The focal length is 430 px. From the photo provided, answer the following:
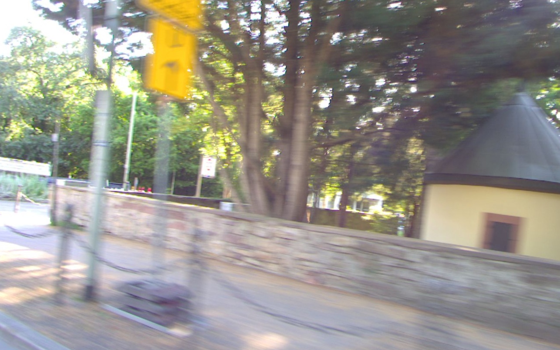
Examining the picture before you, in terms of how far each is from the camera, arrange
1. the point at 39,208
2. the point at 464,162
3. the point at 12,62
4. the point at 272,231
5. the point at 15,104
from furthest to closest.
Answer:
the point at 12,62 → the point at 15,104 → the point at 39,208 → the point at 464,162 → the point at 272,231

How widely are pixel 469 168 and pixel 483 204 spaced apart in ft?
2.65

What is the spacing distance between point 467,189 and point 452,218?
2.45ft

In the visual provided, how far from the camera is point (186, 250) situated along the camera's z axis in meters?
8.68

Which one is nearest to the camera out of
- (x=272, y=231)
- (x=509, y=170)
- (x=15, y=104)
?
(x=272, y=231)

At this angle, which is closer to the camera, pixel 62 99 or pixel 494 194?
pixel 494 194

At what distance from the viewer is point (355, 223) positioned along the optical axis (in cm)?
2482

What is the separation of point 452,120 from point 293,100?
3.54m

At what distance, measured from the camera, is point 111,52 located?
5048 mm

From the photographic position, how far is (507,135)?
9.47 meters

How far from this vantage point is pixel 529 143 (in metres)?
9.10

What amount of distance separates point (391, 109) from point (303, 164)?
6.43 feet

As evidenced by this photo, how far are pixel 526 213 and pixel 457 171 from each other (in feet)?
5.41

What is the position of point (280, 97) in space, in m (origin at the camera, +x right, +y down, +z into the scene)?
(0.02, -1.54, 9.02)

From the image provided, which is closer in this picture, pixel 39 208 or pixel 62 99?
pixel 39 208

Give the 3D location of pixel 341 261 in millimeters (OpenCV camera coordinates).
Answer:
(941, 1268, 6389)

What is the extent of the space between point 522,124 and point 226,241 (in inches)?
282

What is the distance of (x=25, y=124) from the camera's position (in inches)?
1297

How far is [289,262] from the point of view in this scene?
700 centimetres

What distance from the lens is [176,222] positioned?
896cm

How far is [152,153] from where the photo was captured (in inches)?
1323

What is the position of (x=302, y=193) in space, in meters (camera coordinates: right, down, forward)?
(0.45, 0.36, 8.37)

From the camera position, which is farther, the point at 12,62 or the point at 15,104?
the point at 12,62
